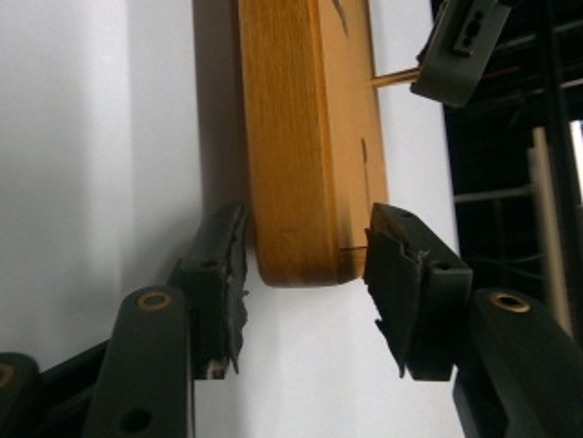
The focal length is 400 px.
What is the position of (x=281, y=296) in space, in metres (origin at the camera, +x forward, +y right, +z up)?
(0.149, -0.004, -0.029)

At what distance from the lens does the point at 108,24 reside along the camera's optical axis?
94mm

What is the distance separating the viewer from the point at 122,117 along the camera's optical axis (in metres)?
0.095

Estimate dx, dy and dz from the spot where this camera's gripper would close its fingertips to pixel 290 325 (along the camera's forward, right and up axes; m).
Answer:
(0.040, -0.002, -0.034)

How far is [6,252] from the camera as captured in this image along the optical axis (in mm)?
71

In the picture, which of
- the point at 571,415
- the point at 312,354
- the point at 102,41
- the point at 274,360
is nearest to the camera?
the point at 571,415

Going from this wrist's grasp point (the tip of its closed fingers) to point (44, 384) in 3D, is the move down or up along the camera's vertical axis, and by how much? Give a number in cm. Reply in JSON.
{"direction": "down", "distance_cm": 1.7}

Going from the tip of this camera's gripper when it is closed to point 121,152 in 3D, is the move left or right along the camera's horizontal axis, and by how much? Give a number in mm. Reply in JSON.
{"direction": "left", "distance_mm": 43}

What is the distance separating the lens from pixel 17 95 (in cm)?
7.5

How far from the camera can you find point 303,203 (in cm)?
8.8

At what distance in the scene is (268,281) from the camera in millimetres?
92

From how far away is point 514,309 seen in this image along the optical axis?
2.50 inches

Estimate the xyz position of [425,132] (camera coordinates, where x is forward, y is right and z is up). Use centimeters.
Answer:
(39.6, 13.1, 8.5)

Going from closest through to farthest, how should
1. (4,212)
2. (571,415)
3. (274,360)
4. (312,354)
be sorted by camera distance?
(571,415)
(4,212)
(274,360)
(312,354)

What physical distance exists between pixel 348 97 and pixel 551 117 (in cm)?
127.1

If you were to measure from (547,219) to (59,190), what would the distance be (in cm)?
136.1

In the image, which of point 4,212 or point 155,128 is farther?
point 155,128

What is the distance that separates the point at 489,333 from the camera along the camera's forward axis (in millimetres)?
58

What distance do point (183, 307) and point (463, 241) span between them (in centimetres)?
191.0

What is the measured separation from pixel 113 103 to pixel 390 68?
261 millimetres

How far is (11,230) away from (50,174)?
0.014 m

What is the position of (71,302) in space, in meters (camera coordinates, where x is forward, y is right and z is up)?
(0.080, -0.046, -0.018)

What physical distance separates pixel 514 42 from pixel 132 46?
1.908 metres

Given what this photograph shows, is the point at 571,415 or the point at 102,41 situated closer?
the point at 571,415

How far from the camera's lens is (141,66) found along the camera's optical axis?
102 mm

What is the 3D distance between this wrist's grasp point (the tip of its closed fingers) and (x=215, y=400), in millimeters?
52

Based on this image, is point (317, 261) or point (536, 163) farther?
point (536, 163)
